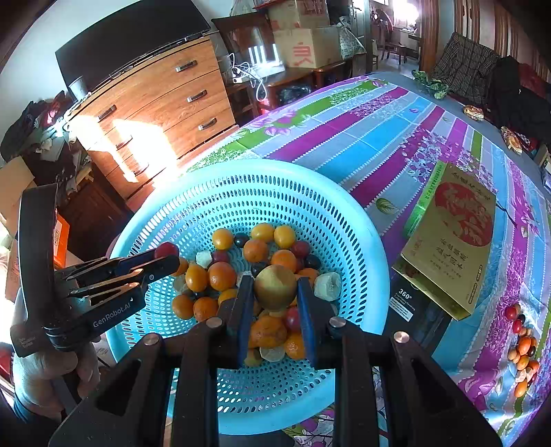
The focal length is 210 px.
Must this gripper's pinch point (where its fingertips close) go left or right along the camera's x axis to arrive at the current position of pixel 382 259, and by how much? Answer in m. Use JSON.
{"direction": "right", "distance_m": 0.110}

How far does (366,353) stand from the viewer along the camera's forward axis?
0.192ft

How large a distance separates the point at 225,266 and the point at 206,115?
0.987 meters

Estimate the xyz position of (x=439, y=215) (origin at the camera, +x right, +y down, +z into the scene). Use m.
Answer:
(0.214, -0.017, 0.214)

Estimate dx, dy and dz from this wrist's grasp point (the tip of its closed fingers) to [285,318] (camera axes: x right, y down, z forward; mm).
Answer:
(11, 68, 102)

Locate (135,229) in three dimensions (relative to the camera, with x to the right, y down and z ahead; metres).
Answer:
(-0.204, 0.000, 0.262)

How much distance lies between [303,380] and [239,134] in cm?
56.3

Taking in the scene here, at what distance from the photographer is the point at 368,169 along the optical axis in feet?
1.373

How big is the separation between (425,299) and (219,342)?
0.230 m

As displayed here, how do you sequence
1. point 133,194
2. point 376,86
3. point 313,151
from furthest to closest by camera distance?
1. point 133,194
2. point 376,86
3. point 313,151

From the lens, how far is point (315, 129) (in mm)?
517

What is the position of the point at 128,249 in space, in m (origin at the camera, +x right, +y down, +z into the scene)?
(-0.209, 0.030, 0.249)

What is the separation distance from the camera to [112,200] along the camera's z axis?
2.768 ft

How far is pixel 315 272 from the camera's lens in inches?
11.08

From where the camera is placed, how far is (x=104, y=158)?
2.330ft

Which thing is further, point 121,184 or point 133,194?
point 133,194

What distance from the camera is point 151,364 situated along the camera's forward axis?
2.03 inches

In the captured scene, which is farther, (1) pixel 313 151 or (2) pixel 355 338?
(1) pixel 313 151

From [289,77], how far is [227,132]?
0.549m

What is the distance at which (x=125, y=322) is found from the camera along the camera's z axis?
204mm

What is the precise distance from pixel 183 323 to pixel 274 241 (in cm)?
19.5

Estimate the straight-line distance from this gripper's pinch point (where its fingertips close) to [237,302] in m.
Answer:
0.039

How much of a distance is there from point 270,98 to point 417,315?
1283mm

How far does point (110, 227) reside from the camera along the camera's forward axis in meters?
0.902

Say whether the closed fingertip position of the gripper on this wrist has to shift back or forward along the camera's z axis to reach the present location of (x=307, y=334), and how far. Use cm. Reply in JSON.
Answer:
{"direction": "back", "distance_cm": 4.9}

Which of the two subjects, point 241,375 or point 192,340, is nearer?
point 192,340

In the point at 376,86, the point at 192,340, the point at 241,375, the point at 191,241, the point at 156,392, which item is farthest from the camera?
the point at 376,86
